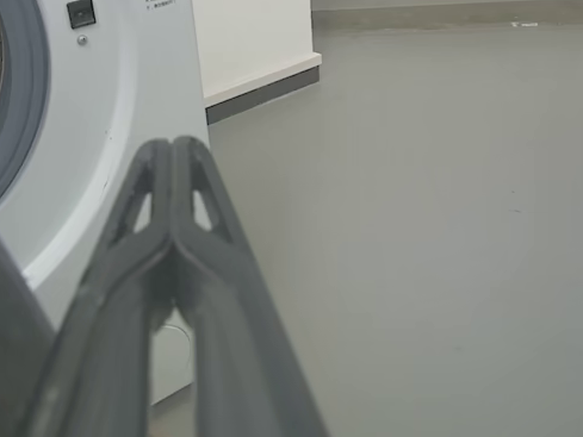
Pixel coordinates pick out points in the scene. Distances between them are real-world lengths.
Q: How far apart, point to point, are the spot at pixel 525,205 and the spot at pixel 191,105?
A: About 69 centimeters.
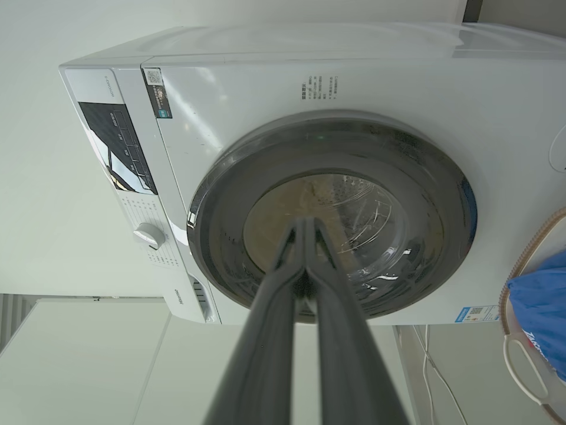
Q: How far apart, point to point, are the spot at pixel 555,138 and the spot at pixel 50,300?
A: About 225 centimeters.
